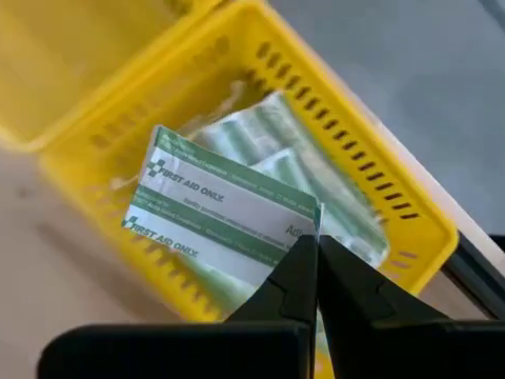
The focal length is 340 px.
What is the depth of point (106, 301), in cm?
17.9
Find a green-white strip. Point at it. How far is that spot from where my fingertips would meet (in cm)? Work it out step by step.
Where the fingertips would meet: pixel (318, 247), depth: about 10.9 cm
Green-white strip: pixel (225, 168), depth: about 14.3 cm
Ahead = object depth - fingertip depth = 14.3 - 10.9 = 3.4 cm
Right of the fingertips: about -3.6 cm
Down from the fingertips: about -2.7 cm
Straight-line distance = sqrt(ahead^2 + right^2 + down^2) = sqrt(3.4^2 + (-3.6)^2 + (-2.7)^2) = 5.6 cm
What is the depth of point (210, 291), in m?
0.144
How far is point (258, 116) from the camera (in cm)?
17.1
